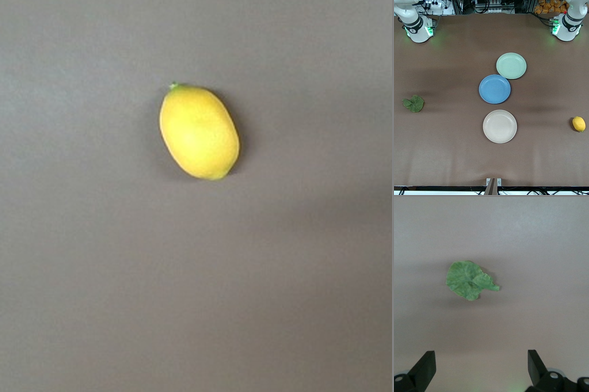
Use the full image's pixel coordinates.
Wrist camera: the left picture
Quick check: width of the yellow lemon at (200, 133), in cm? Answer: Something like 6.2 cm.
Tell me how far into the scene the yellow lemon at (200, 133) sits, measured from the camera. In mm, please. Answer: Looks like 448 mm.
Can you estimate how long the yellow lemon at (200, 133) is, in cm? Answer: Around 9.3 cm, longest side.
